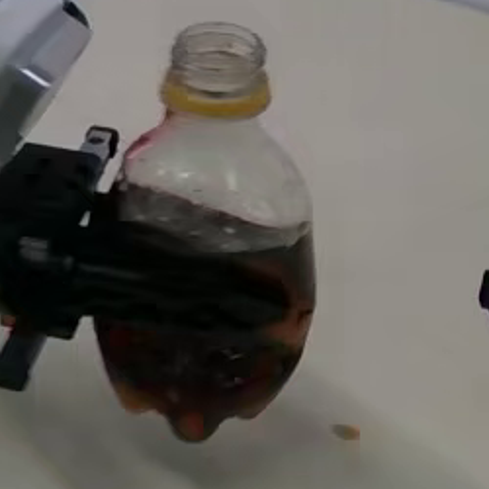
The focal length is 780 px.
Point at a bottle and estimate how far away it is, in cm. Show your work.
Position in the image: (206, 180)
Opposite edges: (138, 224), (312, 245)
Apparent size = √((312 - 138)² + (245 - 224)²) = 175 px
Real size ≈ 5.6 cm
Depth = focal length · real size / apparent size = 780 · 5.6 / 175 = 25.0 cm
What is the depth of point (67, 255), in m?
0.244
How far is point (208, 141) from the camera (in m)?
0.228
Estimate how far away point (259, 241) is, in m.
0.233
